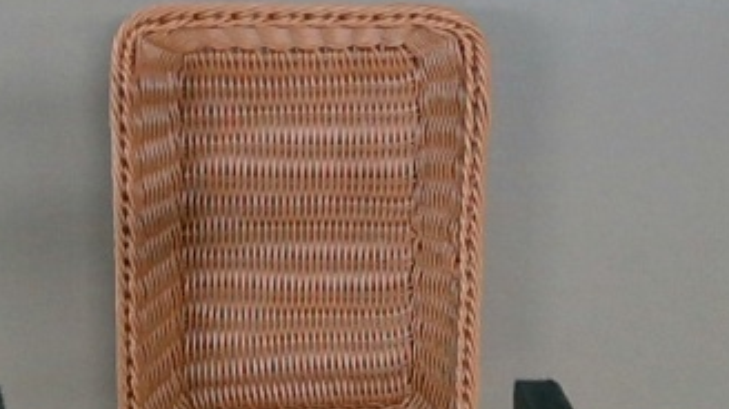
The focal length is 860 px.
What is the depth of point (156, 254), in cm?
59.9
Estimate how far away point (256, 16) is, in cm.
55.3
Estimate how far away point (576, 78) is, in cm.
61.5
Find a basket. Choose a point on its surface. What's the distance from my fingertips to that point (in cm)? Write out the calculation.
Where the fingertips would meet: at (262, 399), depth ≈ 16.4 cm
Basket: at (301, 143), depth ≈ 61.5 cm
Forward = object depth - fingertip depth = 61.5 - 16.4 = 45.1 cm
Right of the fingertips ≈ -0.2 cm
Down from the fingertips ≈ -1.9 cm
Distance = √(forward² + right² + down²) = √(45.1² + (-0.2)² + (-1.9)²) = 45.1 cm
